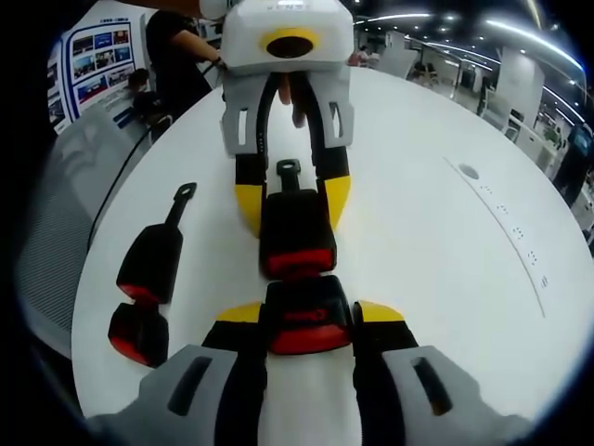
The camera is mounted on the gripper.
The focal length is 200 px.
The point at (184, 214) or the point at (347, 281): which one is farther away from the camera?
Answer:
point at (184, 214)
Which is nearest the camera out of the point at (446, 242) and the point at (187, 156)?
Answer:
point at (446, 242)
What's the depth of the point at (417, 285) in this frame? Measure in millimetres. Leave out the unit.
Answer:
127
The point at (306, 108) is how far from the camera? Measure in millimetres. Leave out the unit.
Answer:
134
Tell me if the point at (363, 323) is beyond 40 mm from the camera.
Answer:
Yes.
